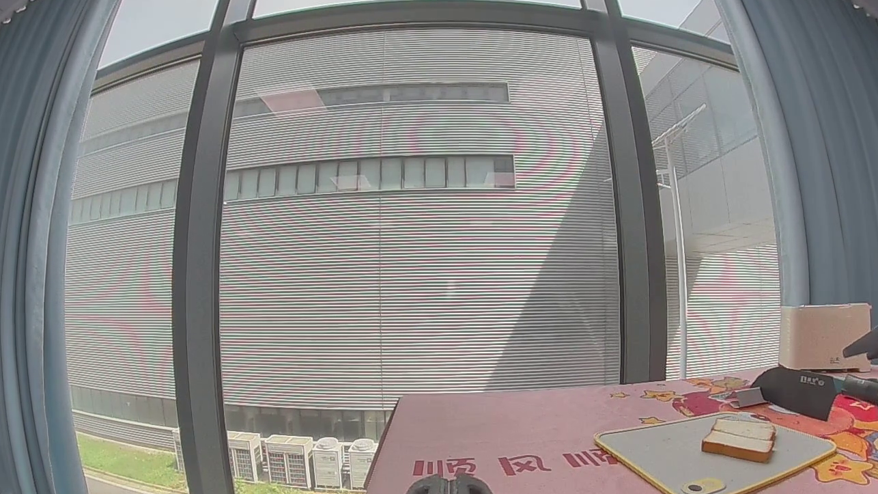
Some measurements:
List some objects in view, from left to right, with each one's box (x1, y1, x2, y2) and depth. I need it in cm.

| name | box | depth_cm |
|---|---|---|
| white air conditioner unit | [227, 431, 261, 482] | 108.9 |
| white air conditioner unit | [264, 435, 314, 489] | 109.2 |
| white air conditioner unit | [313, 437, 345, 489] | 109.4 |
| white air conditioner unit | [348, 438, 377, 490] | 109.6 |
| bread slice | [701, 418, 775, 462] | 31.1 |

